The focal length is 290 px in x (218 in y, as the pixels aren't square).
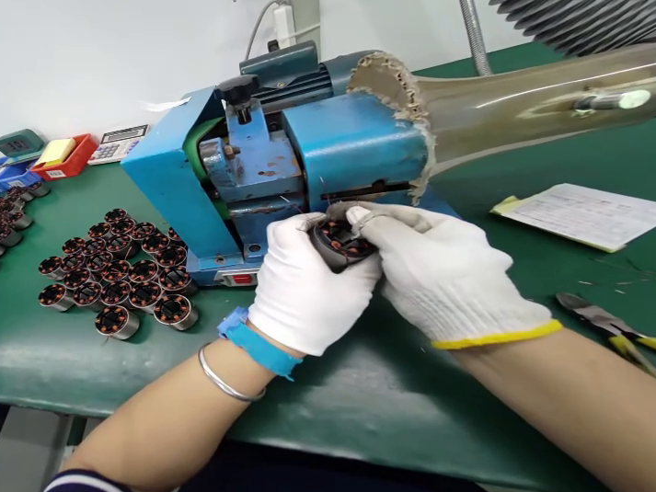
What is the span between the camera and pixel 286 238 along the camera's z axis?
22.6cm

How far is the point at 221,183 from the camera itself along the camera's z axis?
223 millimetres

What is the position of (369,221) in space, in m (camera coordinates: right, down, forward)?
(0.026, -0.024, 0.244)

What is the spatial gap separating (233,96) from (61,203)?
2.026ft

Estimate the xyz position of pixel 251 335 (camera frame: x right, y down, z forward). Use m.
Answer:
(-0.053, 0.090, 0.227)

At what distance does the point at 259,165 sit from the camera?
9.65 inches

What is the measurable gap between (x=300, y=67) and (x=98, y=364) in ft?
1.813

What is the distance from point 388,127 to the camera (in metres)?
0.237

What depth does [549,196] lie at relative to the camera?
1.524 ft

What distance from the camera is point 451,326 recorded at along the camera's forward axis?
0.227m

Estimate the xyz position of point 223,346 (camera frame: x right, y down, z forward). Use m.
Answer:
(-0.074, 0.105, 0.227)

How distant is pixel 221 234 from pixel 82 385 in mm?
280

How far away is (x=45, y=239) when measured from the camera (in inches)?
18.36

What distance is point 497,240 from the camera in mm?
426

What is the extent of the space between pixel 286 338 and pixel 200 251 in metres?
0.149

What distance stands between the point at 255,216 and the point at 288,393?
251 millimetres

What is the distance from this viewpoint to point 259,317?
23.7 cm
